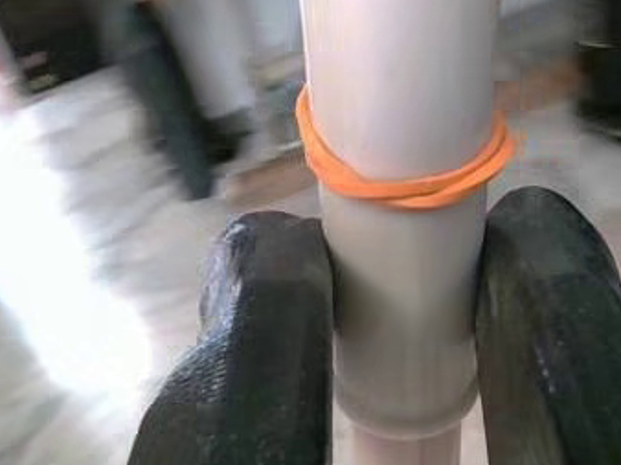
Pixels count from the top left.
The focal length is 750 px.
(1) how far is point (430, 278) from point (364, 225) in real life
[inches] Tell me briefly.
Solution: From point (364, 225) to point (430, 278) it is 0.4 inches.
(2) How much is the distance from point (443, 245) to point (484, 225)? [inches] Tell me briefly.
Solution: The vector from point (443, 245) to point (484, 225) has a length of 0.3 inches.
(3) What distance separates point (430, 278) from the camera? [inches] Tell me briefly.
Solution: Point (430, 278) sits 3.4 inches from the camera.
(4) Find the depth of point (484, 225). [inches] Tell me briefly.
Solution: Looking through the camera, point (484, 225) is about 3.5 inches away.
